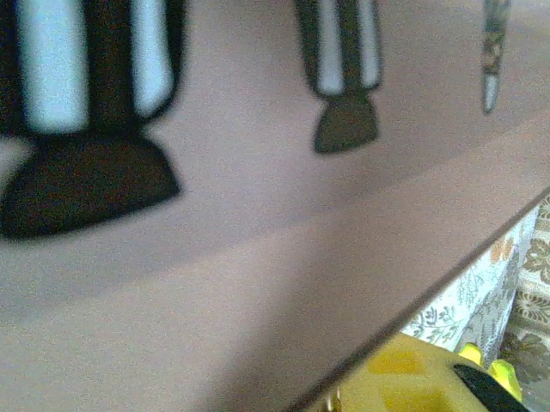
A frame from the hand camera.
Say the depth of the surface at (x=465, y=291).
11.9 inches
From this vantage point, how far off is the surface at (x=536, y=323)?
18.1 inches
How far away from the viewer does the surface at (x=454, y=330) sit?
11.9 inches
